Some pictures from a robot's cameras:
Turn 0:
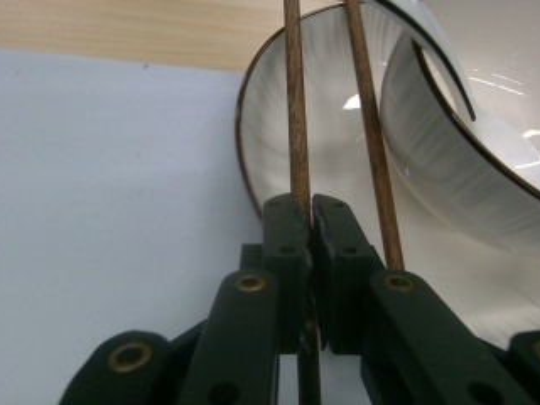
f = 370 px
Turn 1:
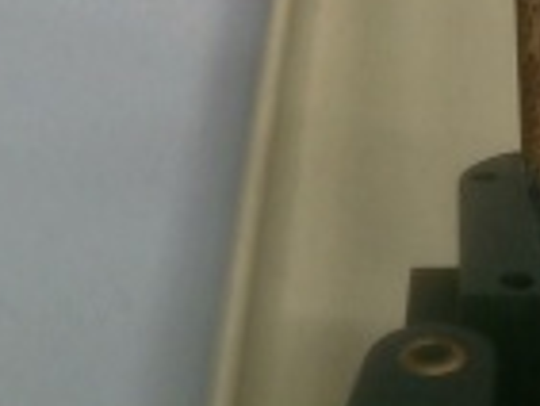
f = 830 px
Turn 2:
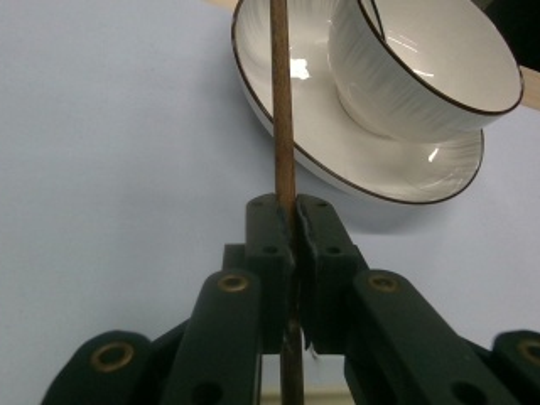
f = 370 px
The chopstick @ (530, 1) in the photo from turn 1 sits 11.6 centimeters from the camera.
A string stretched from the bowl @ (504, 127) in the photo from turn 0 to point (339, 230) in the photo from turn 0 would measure 12.1 centimeters.
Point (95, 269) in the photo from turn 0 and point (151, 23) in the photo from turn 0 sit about 16.5 centimeters from each other.
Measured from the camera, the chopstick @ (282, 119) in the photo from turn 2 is 11.5 centimeters away.
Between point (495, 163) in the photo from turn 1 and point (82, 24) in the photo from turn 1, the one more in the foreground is point (495, 163) in the photo from turn 1.
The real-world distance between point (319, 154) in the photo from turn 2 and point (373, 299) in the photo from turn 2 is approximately 15.6 centimeters.
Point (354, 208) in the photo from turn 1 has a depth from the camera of 14.2 centimeters.
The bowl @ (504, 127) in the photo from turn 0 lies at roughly 16.1 centimeters from the camera.
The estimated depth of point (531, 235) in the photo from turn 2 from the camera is 27.7 centimeters.
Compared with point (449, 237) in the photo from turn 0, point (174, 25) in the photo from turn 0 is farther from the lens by 6.9 centimeters.
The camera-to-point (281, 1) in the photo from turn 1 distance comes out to 14.2 centimeters.
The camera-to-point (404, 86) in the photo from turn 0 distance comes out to 11.9 centimeters.
